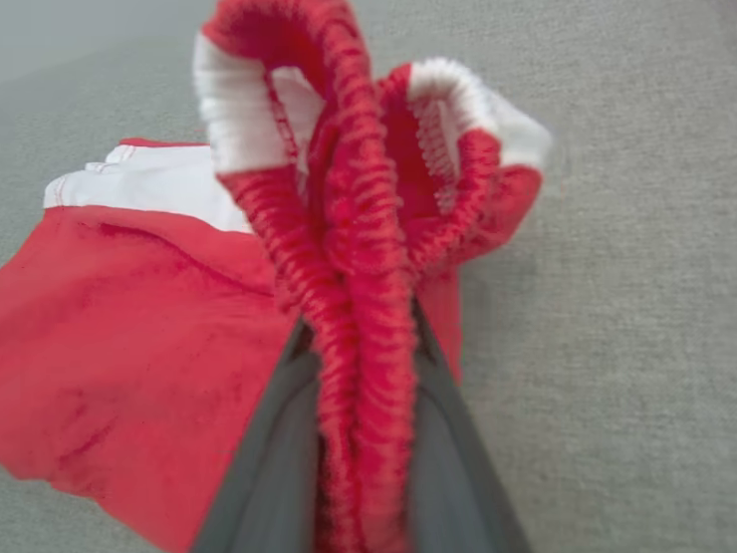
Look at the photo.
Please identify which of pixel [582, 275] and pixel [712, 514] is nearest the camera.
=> pixel [712, 514]
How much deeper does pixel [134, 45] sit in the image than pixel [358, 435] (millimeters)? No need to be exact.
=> 331 millimeters
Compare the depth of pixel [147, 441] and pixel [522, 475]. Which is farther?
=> pixel [147, 441]
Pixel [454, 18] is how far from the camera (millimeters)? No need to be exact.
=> 253 millimeters
